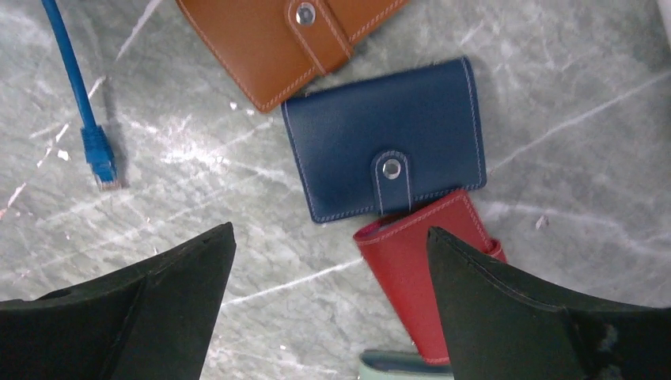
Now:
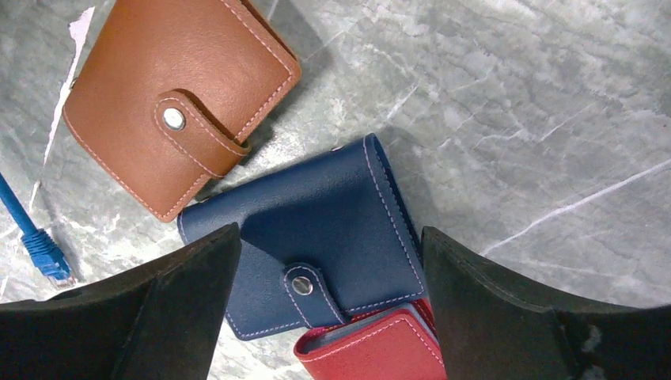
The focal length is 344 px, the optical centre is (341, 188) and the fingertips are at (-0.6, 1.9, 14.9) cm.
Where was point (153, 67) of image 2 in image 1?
out of view
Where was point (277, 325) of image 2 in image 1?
[353, 209]
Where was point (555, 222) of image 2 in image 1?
[562, 132]
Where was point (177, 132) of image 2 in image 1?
[304, 26]
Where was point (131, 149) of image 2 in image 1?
[249, 39]
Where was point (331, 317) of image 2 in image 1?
[404, 200]
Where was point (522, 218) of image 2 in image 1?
[542, 127]
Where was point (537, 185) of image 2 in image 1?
[555, 103]
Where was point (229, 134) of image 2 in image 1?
[346, 34]
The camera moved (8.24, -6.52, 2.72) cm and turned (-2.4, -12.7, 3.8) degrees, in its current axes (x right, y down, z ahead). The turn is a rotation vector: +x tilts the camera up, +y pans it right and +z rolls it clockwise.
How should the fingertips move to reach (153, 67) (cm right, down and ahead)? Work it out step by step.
Same point in image 1: out of view, so can't triangulate
Depth ≈ 13.9 cm
Right of the camera = (x - centre x) × depth / focal length = (153 - 341) × 13.9 / 344 = -7.6 cm
Down from the camera = (y - centre y) × depth / focal length = (67 - 188) × 13.9 / 344 = -4.9 cm
From the fingertips = (right, down, depth) - fingertips = (-7.6, -4.9, 13.9) - (-0.6, 1.9, 14.9) = (-7.0, -6.8, -1.0) cm
Between the fingers? no
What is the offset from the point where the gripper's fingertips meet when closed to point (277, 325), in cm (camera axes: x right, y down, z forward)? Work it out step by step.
Same point in image 1: (353, 209)
Lens distortion: small
With the camera's turn undone = (353, 209) rotated by (2.4, 12.7, -3.8) degrees = (432, 192)
Shift in x = 432 - 277 = 155 px
Pixels from centre = 432 - 341 = 91 px
Depth = (focal length × move right - pixels from centre × move ahead) / shift = (344 × 8.24 - 91 × 2.72) / 155 = (2834.56 - 247.52) / 155 = 2587.04 / 155 = 16.7 cm
Right of the camera = (x - centre x) × depth / focal length = (277 - 341) × 16.7 / 344 = -3.1 cm
Down from the camera = (y - centre y) × depth / focal length = (325 - 188) × 16.7 / 344 = 6.7 cm
From the fingertips = (right, down, depth) - fingertips = (-3.1, 6.7, 16.7) - (-0.6, 1.9, 14.9) = (-2.5, 4.8, 1.8) cm
Between the fingers? no
